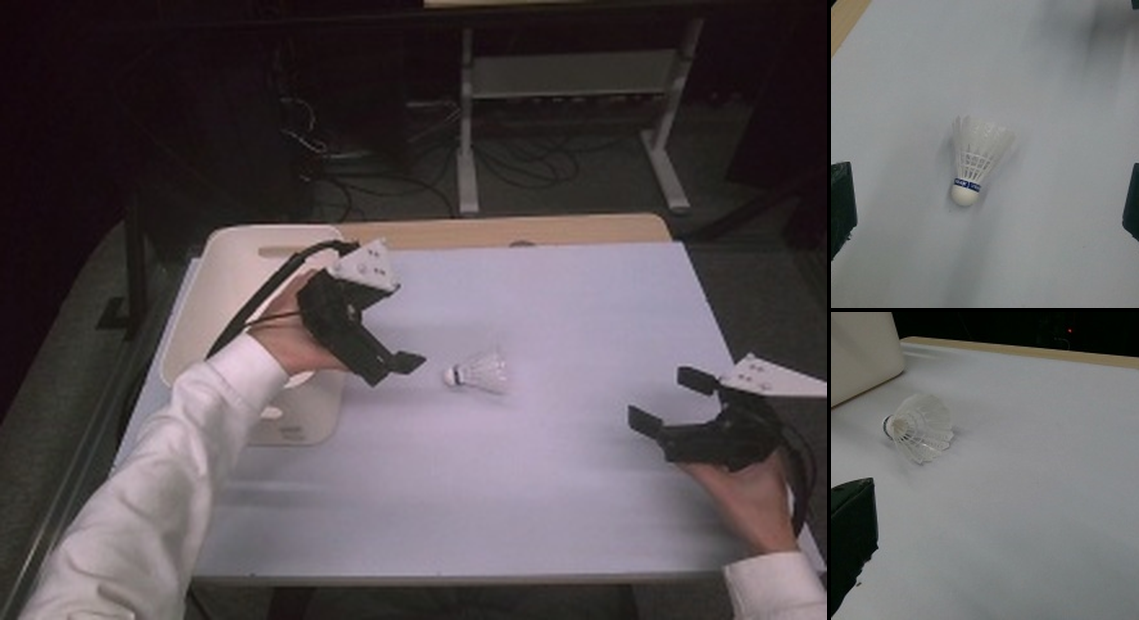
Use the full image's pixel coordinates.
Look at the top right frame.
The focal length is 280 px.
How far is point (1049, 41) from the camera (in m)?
0.370
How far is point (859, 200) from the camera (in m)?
0.303
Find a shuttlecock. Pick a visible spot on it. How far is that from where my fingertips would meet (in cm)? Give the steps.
Where the fingertips would meet: at (988, 172), depth ≈ 11.4 cm
Shuttlecock: at (977, 159), depth ≈ 26.2 cm
Ahead = object depth − fingertip depth = 26.2 − 11.4 = 14.8 cm
Right of the fingertips ≈ 0.3 cm
Down from the fingertips ≈ -0.2 cm
Distance = √(ahead² + right² + down²) = √(14.8² + 0.3² + (-0.2)²) = 14.8 cm
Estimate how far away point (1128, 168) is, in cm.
27.5
